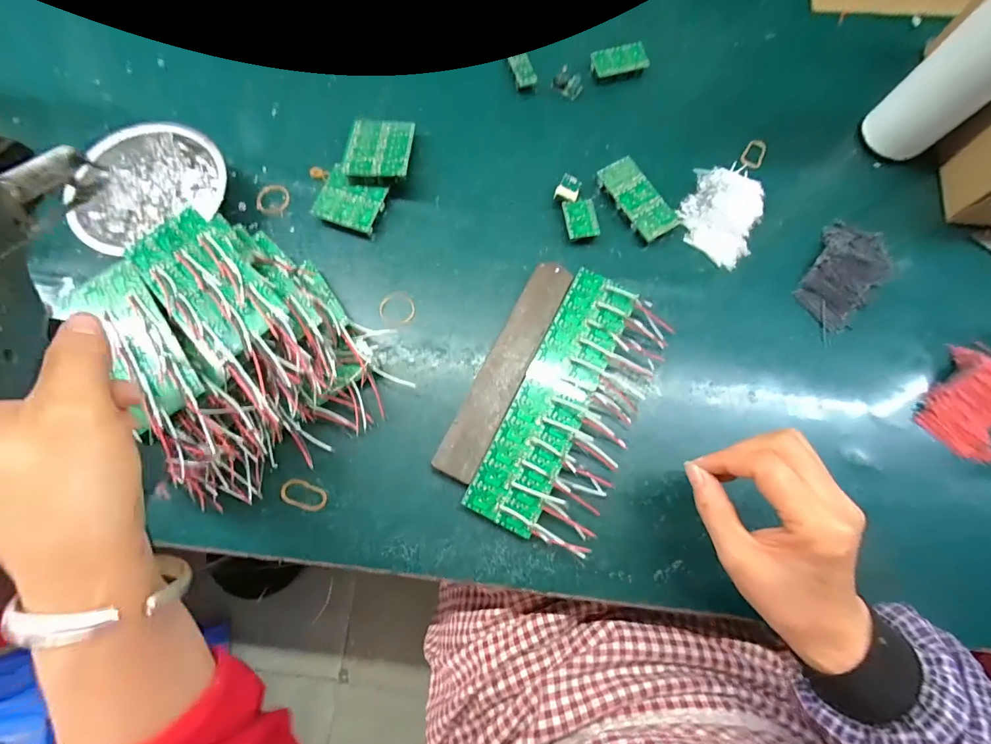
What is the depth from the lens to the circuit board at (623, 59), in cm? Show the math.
Opposite edges: (590, 68), (647, 55)
True size parallel to the image plane ~ 6.1 cm
Size in pixels = sqrt((647 - 590)**2 + (68 - 55)**2) = 58 px
Focal length ~ 420 px
Depth = focal length * true size / size in pixels = 420 * 6.1 / 58 = 44.2 cm
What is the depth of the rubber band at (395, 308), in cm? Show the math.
Opposite edges: (378, 308), (416, 308)
True size parallel to the image plane ~ 3.4 cm
Size in pixels = 416 - 378 = 38 px
Depth = focal length * true size / size in pixels = 420 * 3.4 / 38 = 37.6 cm
